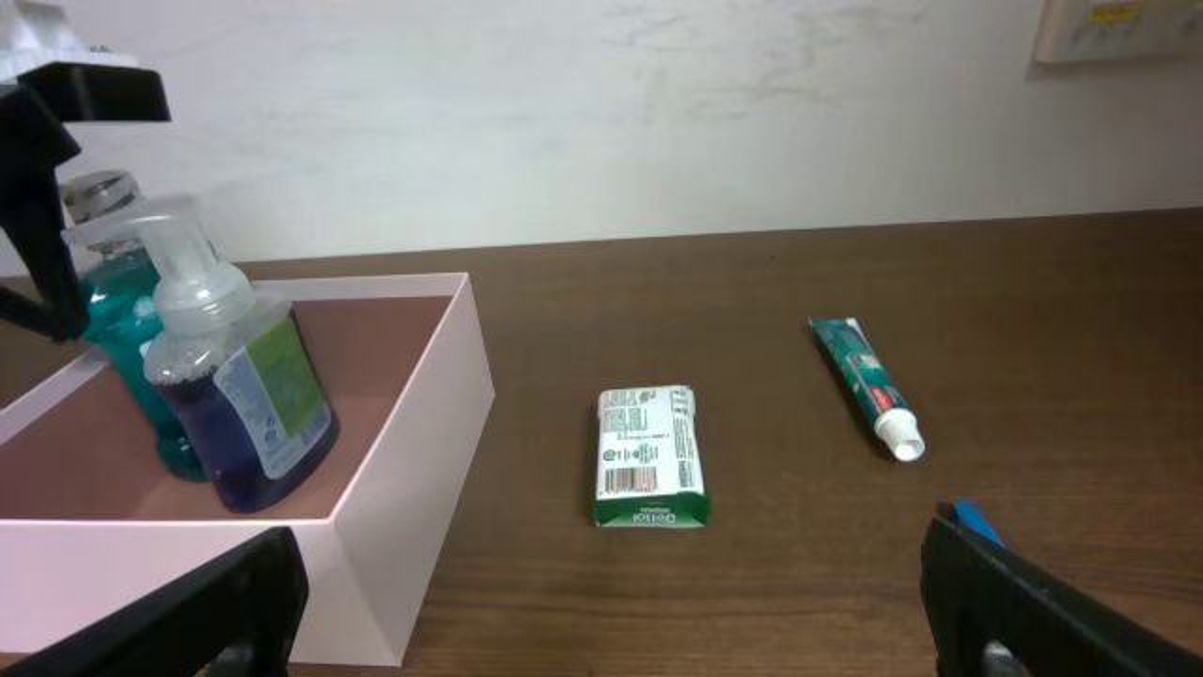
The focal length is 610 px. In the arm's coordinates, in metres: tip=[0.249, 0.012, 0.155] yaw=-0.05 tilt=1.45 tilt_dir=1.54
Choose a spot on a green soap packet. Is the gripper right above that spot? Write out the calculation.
Green soap packet: at (653, 497)
Going straight down, the gripper lands: below the picture
Offset right in the picture: about 0.015 m
Offset up in the picture: about 0.145 m
Picture right, in the arm's axes = (cos(yaw), sin(yaw)) = (cos(-0.05), sin(-0.05)) = (0.999, -0.050)
Picture up, in the arm's axes = (-sin(yaw), cos(yaw)) = (0.050, 0.999)
Move = offset right * picture right + offset up * picture up = 0.015 * (0.999, -0.050) + 0.145 * (0.050, 0.999) = (0.022, 0.144) m
Goal = tip + move = (0.249, 0.012) + (0.022, 0.144) = (0.271, 0.156) m
Length of the move = sqrt(0.022^2 + 0.144^2) = 0.146 m
Lined up (within 0.02 m)? 0.146 >= 0.02, so no
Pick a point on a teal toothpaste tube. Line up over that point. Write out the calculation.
Teal toothpaste tube: at (878, 397)
Going straight down, the gripper lands: below the picture
Offset right in the picture: about 0.148 m
Offset up in the picture: about 0.217 m
Picture right, in the arm's axes = (cos(yaw), sin(yaw)) = (cos(-0.05), sin(-0.05)) = (0.999, -0.050)
Picture up, in the arm's axes = (-sin(yaw), cos(yaw)) = (0.050, 0.999)
Move = offset right * picture right + offset up * picture up = 0.148 * (0.999, -0.050) + 0.217 * (0.050, 0.999) = (0.159, 0.209) m
Goal = tip + move = (0.249, 0.012) + (0.159, 0.209) = (0.408, 0.221) m
Length of the move = sqrt(0.159^2 + 0.209^2) = 0.263 m
Already lined up (within 0.02 m)? 0.263 >= 0.02, so no
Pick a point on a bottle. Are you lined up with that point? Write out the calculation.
Bottle: at (119, 283)
Going straight down, the gripper lands: below the picture
Offset right in the picture: about -0.249 m
Offset up in the picture: about 0.211 m
Picture right, in the arm's axes = (cos(yaw), sin(yaw)) = (cos(-0.05), sin(-0.05)) = (0.999, -0.050)
Picture up, in the arm's axes = (-sin(yaw), cos(yaw)) = (0.050, 0.999)
Move = offset right * picture right + offset up * picture up = -0.249 * (0.999, -0.050) + 0.211 * (0.050, 0.999) = (-0.238, 0.223) m
Goal = tip + move = (0.249, 0.012) + (-0.238, 0.223) = (0.011, 0.235) m
Length of the move = sqrt((-0.238)^2 + 0.223^2) = 0.326 m
Lined up (within 0.02 m)? 0.326 >= 0.02, so no
